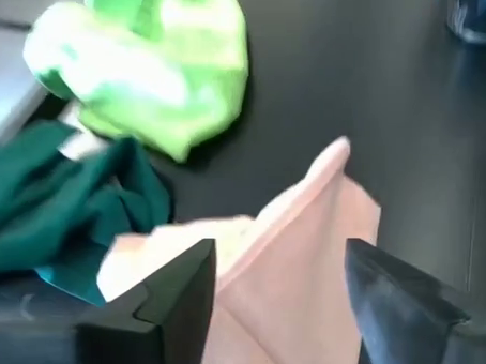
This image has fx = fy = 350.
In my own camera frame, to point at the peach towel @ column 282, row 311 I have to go down.
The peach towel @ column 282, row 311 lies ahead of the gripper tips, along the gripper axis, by three centimetres.
